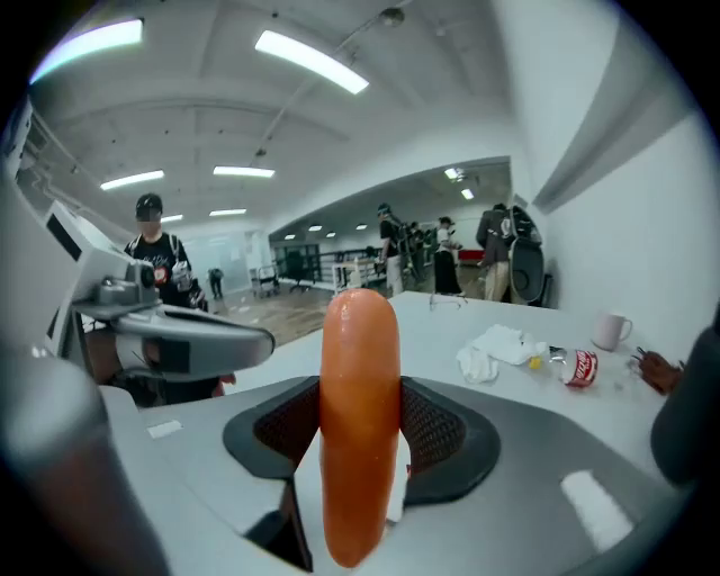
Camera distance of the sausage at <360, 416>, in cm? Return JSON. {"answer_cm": 8.6}
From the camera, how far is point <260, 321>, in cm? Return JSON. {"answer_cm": 263.1}
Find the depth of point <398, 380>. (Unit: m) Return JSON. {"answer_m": 0.099}
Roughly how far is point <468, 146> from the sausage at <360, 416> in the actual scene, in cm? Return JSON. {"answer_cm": 280.9}
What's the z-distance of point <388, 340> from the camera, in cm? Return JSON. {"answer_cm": 10.0}
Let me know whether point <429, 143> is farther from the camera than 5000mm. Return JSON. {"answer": false}
